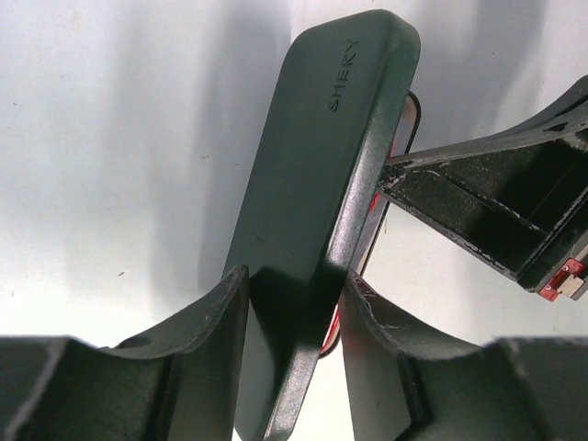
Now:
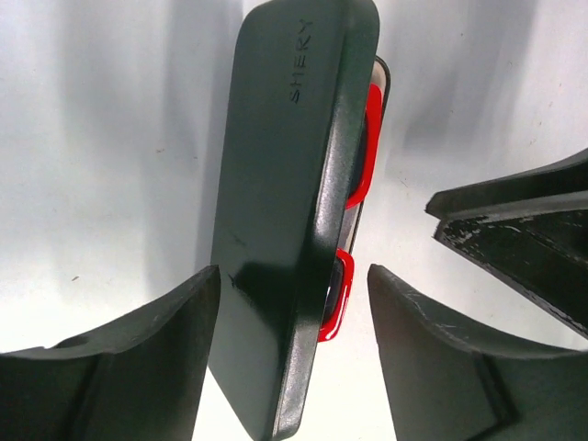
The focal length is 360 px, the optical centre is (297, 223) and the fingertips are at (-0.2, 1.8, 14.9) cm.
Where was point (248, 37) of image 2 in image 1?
[296, 53]
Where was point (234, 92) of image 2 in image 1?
[278, 103]
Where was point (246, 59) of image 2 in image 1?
[292, 73]
